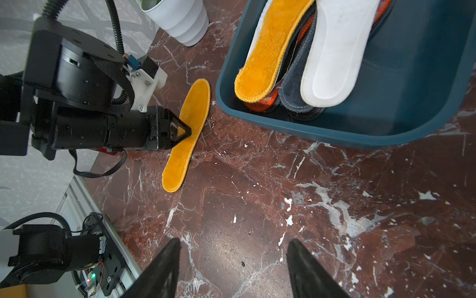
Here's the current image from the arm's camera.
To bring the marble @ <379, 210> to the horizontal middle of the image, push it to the left.
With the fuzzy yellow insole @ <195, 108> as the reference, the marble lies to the right in the picture.
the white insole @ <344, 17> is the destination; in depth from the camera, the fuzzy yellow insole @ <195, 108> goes closer
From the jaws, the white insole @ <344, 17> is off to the right as seen in the photo.
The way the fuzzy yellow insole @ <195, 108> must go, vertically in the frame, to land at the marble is down.
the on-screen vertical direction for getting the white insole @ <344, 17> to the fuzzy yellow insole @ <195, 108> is down
